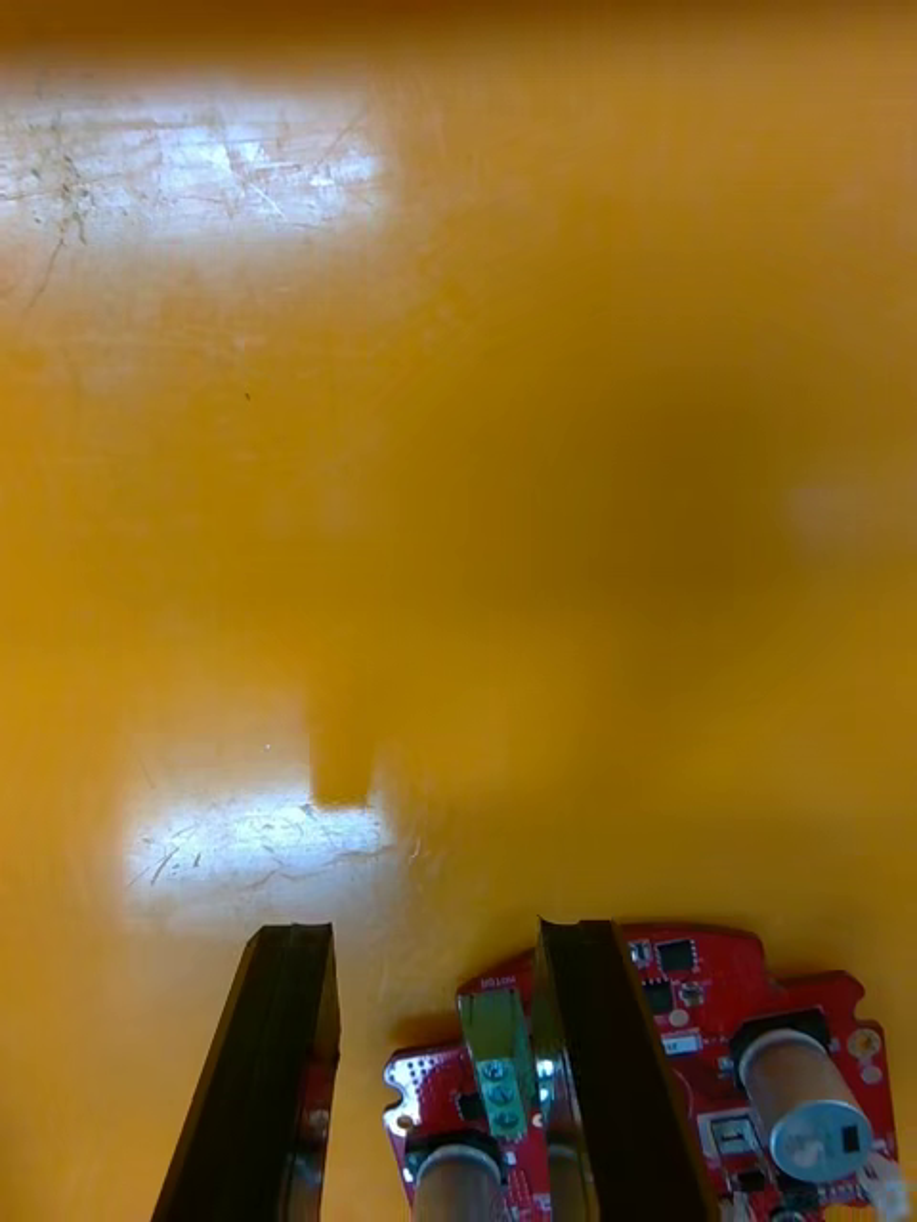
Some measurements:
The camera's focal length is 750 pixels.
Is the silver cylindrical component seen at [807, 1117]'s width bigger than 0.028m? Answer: No.
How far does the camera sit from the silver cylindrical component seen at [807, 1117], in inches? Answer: It's 4.7in away.
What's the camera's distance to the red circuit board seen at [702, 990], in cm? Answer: About 13.0cm.
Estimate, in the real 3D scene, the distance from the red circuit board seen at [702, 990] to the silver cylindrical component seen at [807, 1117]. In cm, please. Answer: About 2.3cm, straight-line.
